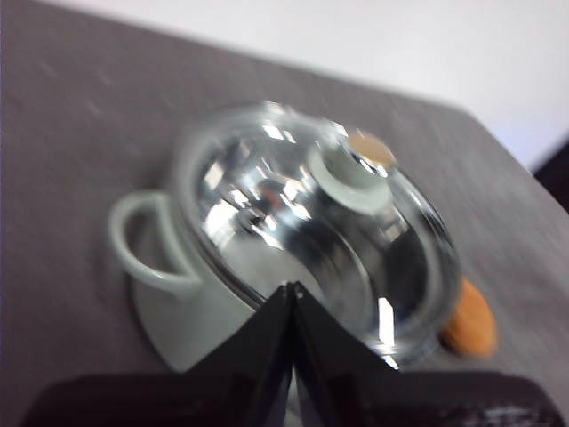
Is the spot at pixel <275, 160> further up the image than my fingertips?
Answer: yes
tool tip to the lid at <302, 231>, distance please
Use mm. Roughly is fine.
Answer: approx 300 mm
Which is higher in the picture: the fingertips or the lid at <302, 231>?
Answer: the lid at <302, 231>
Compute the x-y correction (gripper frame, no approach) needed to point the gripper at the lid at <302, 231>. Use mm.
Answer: right 12 mm, then down 97 mm
